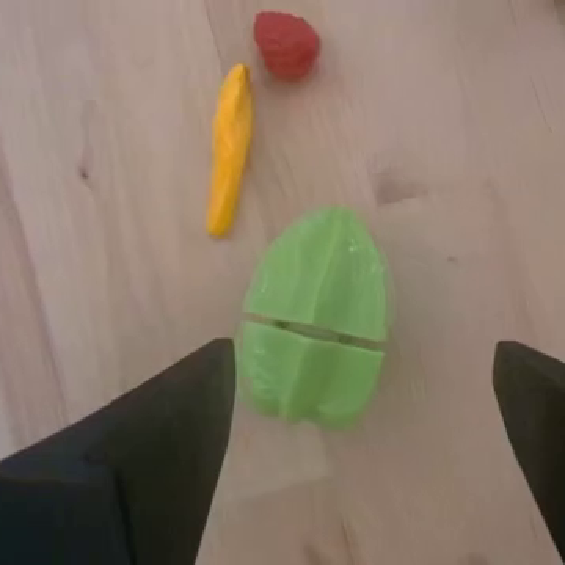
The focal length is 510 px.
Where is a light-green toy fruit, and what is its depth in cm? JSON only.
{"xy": [313, 336], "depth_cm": 16.4}
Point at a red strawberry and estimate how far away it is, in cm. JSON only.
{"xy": [287, 40], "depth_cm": 19.1}
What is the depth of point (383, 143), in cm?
20.5
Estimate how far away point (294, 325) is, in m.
0.167
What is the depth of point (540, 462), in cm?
8.9
